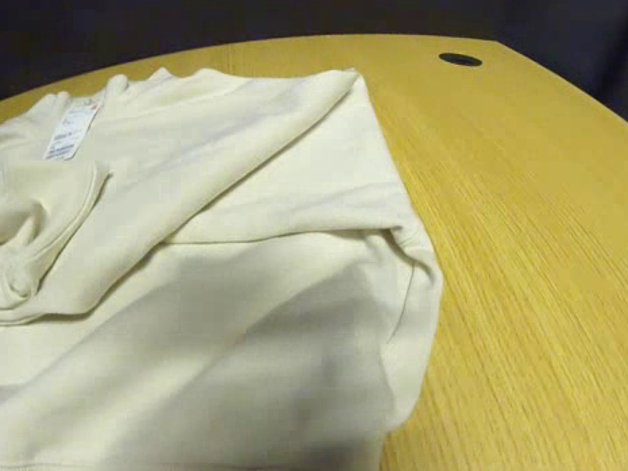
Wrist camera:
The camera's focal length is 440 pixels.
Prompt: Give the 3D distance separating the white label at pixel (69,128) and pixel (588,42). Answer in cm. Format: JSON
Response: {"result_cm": 79.1}

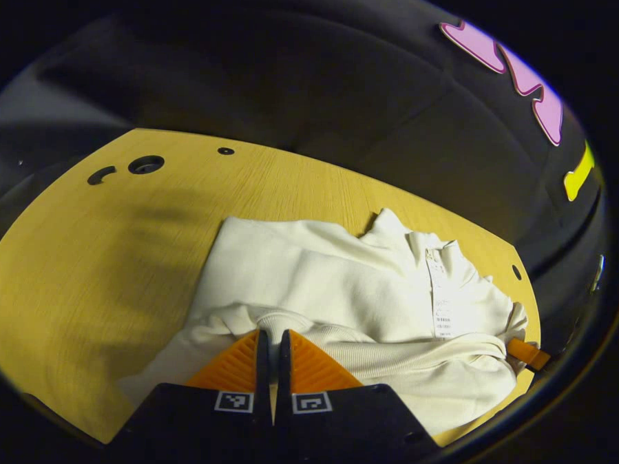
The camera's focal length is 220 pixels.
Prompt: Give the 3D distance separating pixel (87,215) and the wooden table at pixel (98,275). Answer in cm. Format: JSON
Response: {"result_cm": 9.4}

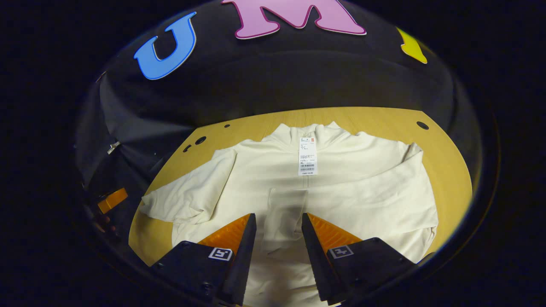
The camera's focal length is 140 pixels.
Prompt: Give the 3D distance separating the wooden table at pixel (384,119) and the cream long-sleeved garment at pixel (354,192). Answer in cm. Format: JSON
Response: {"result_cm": 34.1}

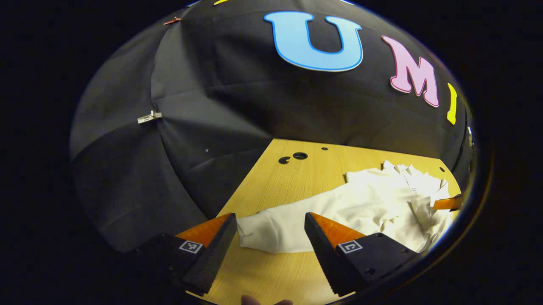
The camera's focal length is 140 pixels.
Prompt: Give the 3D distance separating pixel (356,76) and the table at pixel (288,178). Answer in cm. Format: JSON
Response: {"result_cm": 43.6}

